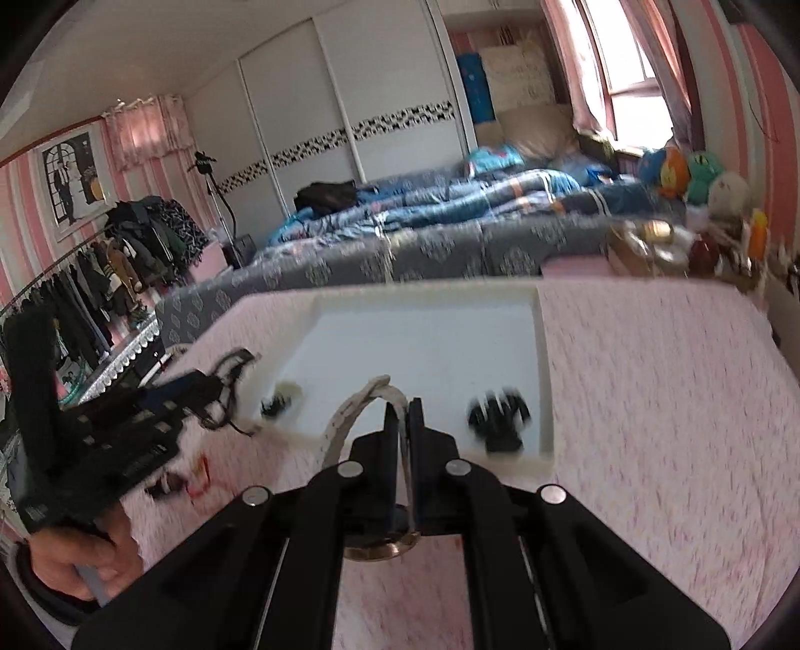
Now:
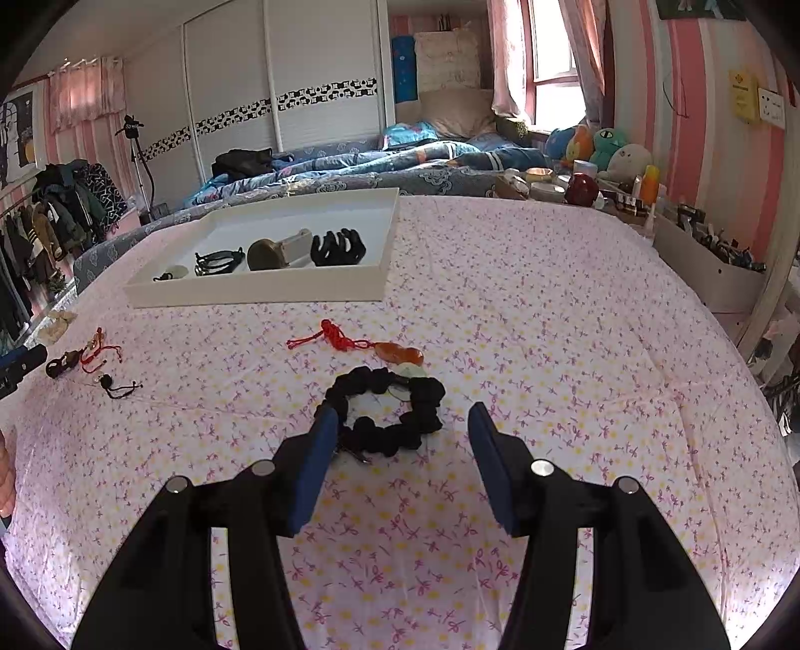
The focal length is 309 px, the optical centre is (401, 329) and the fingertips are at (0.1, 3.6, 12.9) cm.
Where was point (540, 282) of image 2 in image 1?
[689, 429]
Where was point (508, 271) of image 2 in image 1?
[661, 416]
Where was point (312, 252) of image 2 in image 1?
[472, 422]
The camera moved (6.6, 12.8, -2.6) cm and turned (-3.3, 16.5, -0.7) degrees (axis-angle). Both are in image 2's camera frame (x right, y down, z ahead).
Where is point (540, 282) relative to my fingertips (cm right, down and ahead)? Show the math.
Same point in image 1: (689, 429)
Lens distortion: too large to triangulate
Depth ≈ 27.0 cm
Right of the camera ≈ 13.2 cm
Down from the camera ≈ -4.5 cm
Offset = (right, down, depth) - fingertips = (13.2, -4.5, 27.0) - (0.1, 3.6, 12.9) = (13.1, -8.1, 14.1) cm
Between the fingers? no
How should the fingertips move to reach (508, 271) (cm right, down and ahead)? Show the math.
Same point in image 1: (661, 416)
Lens distortion: too large to triangulate
Depth ≈ 28.8 cm
Right of the camera ≈ 10.5 cm
Down from the camera ≈ -5.7 cm
Offset = (right, down, depth) - fingertips = (10.5, -5.7, 28.8) - (0.1, 3.6, 12.9) = (10.4, -9.3, 15.9) cm
Between the fingers? no
